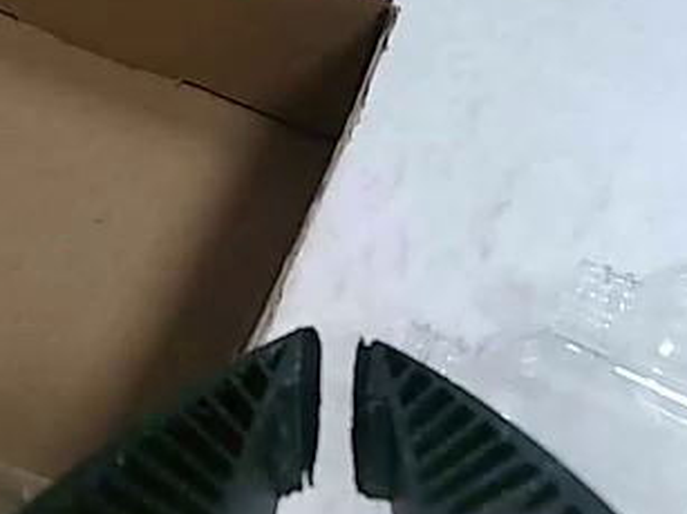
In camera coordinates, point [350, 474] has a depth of 24 centimeters.
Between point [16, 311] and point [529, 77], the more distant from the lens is point [529, 77].
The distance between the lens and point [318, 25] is 28 centimeters.
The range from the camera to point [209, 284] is 27 centimeters.
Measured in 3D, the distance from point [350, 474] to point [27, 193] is 11 centimeters.
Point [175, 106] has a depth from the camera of 30 centimeters.
